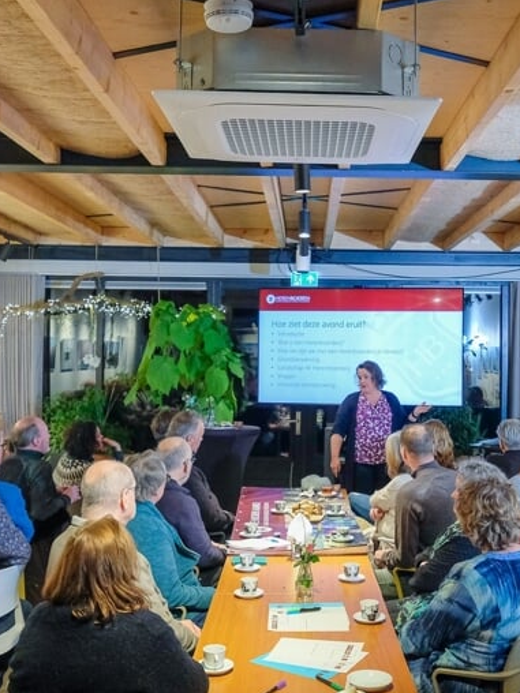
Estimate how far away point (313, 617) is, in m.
2.838
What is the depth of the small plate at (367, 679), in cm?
225.4
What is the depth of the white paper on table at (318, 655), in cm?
249.6
